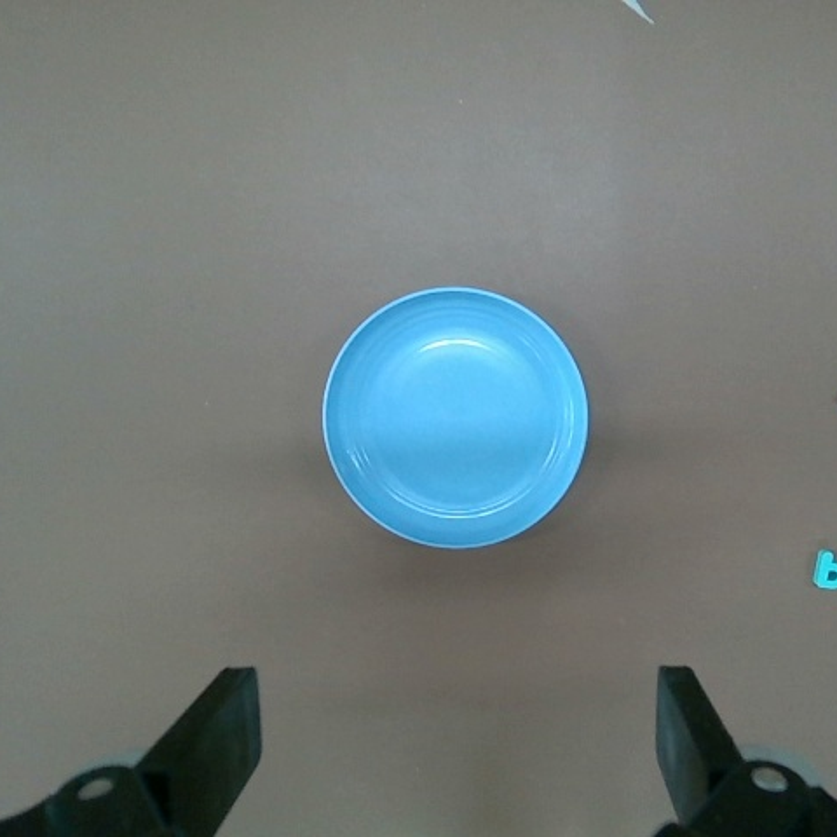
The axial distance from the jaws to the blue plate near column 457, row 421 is 36.4 centimetres.
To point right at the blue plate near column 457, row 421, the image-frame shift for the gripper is up.
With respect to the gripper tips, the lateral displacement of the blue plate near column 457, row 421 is 2.5 centimetres to the left.
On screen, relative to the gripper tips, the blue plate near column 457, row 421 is higher.
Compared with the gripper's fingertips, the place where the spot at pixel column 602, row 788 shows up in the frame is lower.
